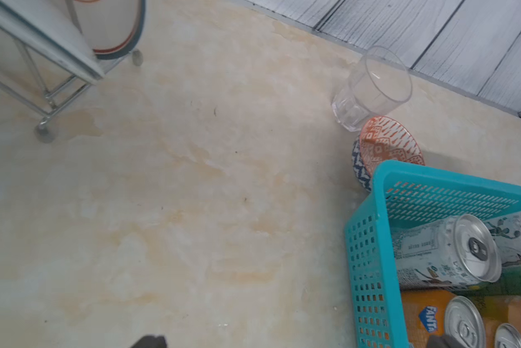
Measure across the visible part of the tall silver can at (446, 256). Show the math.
Real span ~ 5.9 cm
Edges: (439, 220), (453, 287)
Apparent span = sqrt((453 - 439)**2 + (287 - 220)**2) = 68 px
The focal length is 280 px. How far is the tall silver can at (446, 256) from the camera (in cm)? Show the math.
Distance = focal length * real span / apparent span = 280 * 5.9 / 68 = 24.3 cm
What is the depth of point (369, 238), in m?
0.295
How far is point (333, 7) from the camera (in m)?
0.458
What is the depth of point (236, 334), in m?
0.270
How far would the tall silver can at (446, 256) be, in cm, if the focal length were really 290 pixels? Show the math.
Distance = focal length * real span / apparent span = 290 * 5.9 / 68 = 25.2 cm
